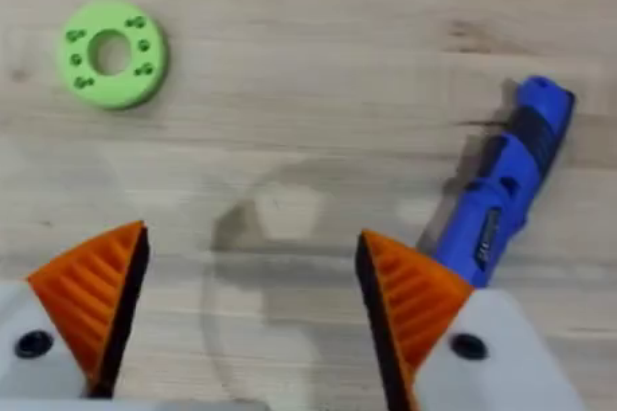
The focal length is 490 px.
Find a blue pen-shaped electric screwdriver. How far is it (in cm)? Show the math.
Position in the image: (503, 186)
Edge pixels: (479, 164), (535, 195)
Apparent size = √((535 − 479)² + (195 − 164)²) = 64 px
Physical size ≈ 4.7 cm
Depth = focal length × physical size ÷ apparent size = 490 × 4.7 ÷ 64 = 36.0 cm
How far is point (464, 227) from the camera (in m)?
0.379
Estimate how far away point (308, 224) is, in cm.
42.4
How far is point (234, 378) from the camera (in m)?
0.434
